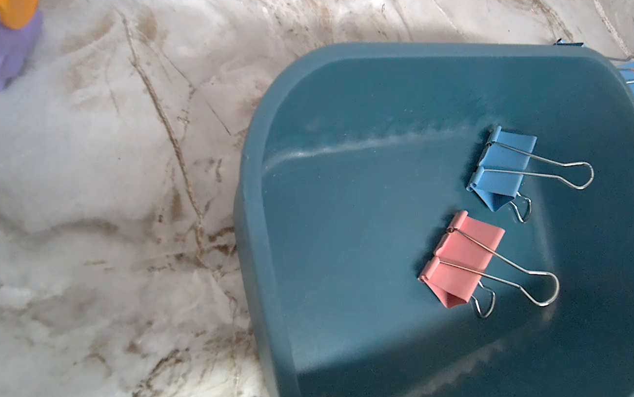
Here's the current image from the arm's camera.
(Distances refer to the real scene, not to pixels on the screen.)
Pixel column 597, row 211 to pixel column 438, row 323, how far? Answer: about 5.0 inches
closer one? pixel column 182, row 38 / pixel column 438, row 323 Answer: pixel column 182, row 38
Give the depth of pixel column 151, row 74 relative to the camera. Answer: about 5.8 inches
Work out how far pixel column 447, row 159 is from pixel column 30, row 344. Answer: about 8.9 inches
